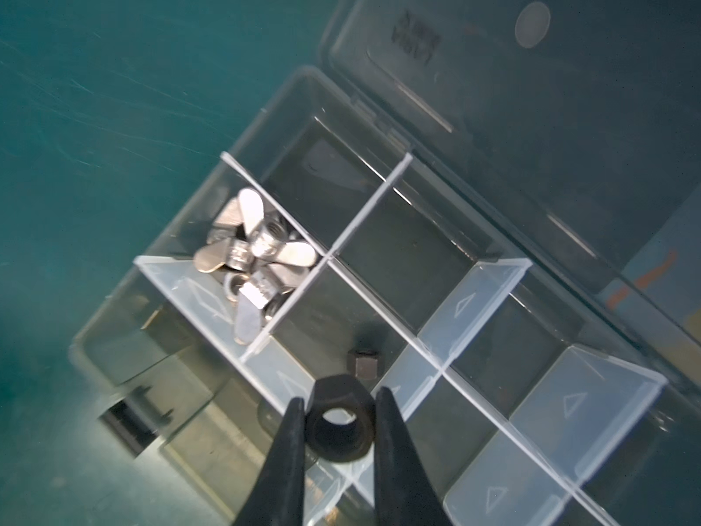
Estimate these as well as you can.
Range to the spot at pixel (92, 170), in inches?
Approximately 7.7 in
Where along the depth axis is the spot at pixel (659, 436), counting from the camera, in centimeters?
Approximately 19.8 cm
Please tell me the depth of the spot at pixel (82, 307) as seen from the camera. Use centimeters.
Approximately 19.3 cm
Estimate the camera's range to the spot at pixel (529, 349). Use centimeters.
Approximately 19.5 cm
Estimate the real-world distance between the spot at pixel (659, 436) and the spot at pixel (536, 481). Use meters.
Approximately 0.102 m
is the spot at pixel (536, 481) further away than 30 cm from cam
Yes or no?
No
